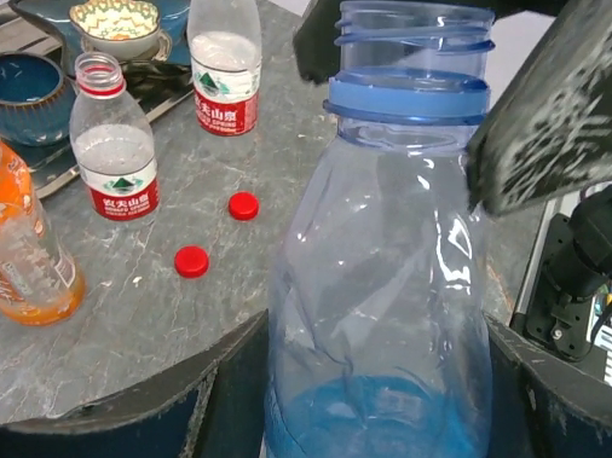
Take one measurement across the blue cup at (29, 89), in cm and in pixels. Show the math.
True size: about 9.5 cm
Opposite edges: (29, 53), (29, 146)
Size in the image = 146 - 53 = 93 px
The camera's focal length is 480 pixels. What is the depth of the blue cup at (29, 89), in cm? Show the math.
Distance = focal length * true size / size in the image = 480 * 9.5 / 93 = 49.0 cm
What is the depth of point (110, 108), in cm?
35.9
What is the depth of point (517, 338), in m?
0.116
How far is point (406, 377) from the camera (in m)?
0.098
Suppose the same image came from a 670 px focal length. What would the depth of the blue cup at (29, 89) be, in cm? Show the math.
Distance = focal length * true size / size in the image = 670 * 9.5 / 93 = 68.4 cm
